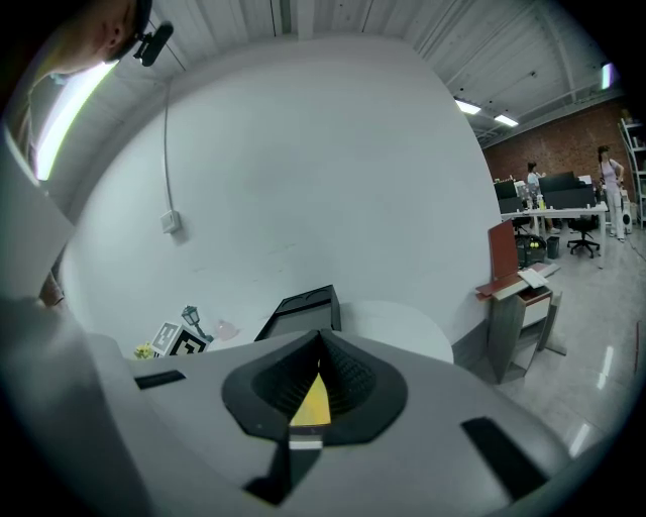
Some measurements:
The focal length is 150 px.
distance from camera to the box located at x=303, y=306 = 45.7 cm
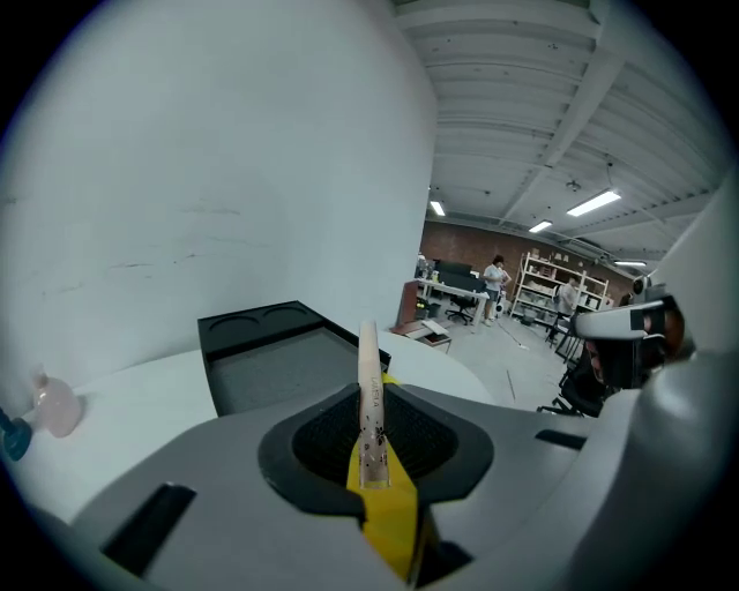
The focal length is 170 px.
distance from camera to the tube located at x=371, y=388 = 10.6 cm
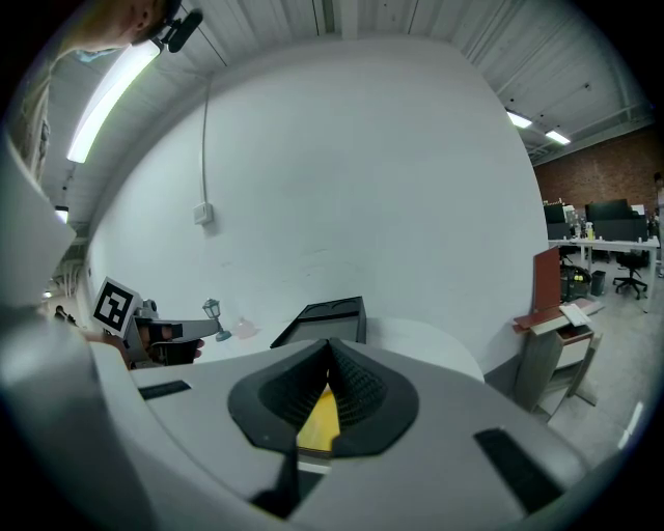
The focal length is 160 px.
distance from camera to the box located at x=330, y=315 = 43.7 cm
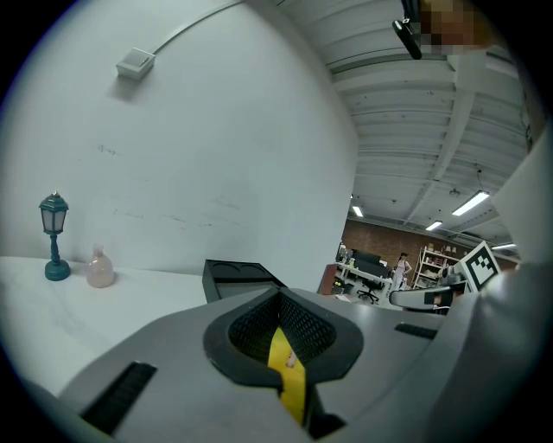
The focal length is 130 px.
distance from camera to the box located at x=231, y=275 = 33.6 cm
